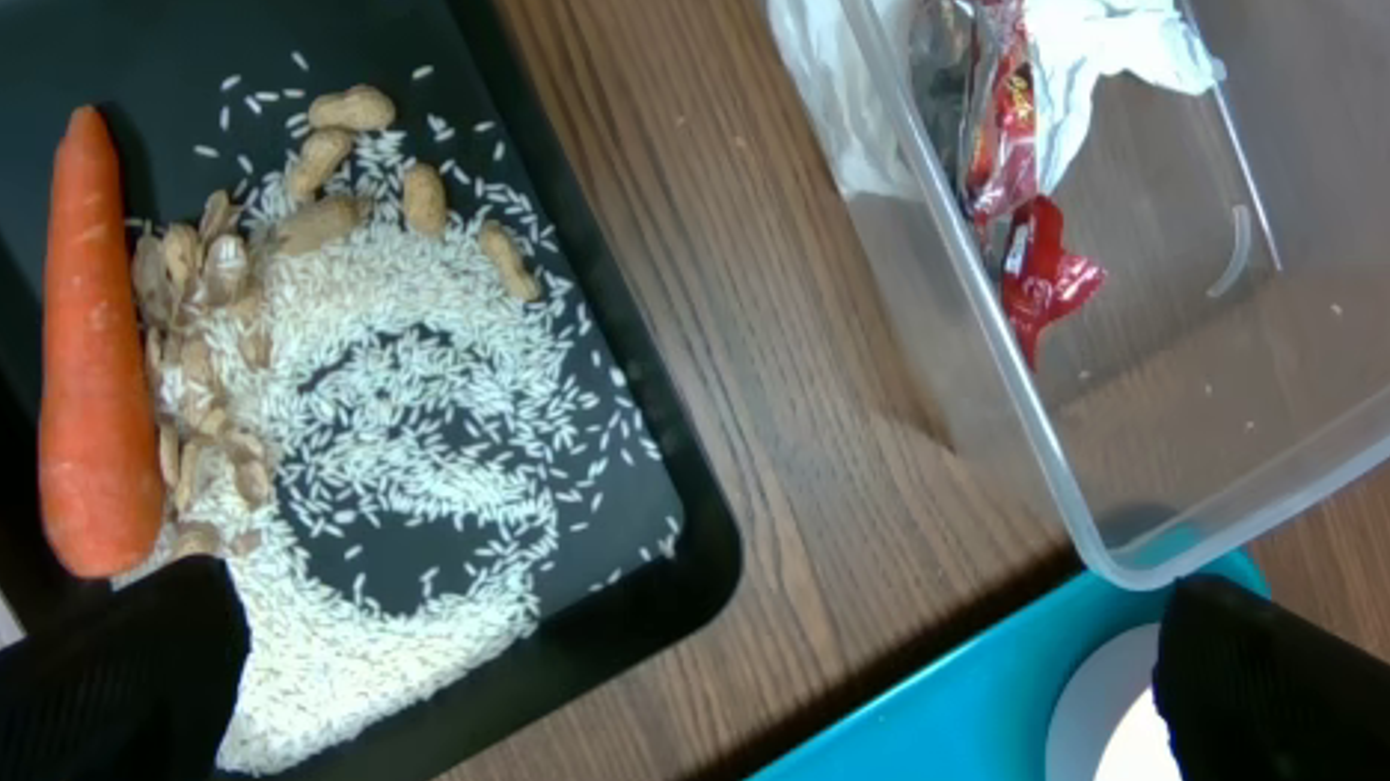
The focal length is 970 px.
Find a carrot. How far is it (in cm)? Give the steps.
Position in the image: (102, 491)
Edge pixels: (68, 127), (109, 574)
Size in pixels = √((109 − 68)² + (574 − 127)²) = 449 px
Physical size ≈ 12.9 cm
Depth = focal length × physical size ÷ size in pixels = 970 × 12.9 ÷ 449 = 27.9 cm
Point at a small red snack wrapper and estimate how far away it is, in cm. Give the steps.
Position in the image: (1052, 280)
Edge pixels: (1007, 255), (1074, 310)
Size in pixels = √((1074 − 1007)² + (310 − 255)²) = 87 px
Physical size ≈ 2.9 cm
Depth = focal length × physical size ÷ size in pixels = 970 × 2.9 ÷ 87 = 32.3 cm
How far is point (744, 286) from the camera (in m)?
0.342
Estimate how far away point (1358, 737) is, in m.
0.068
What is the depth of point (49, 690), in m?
0.068
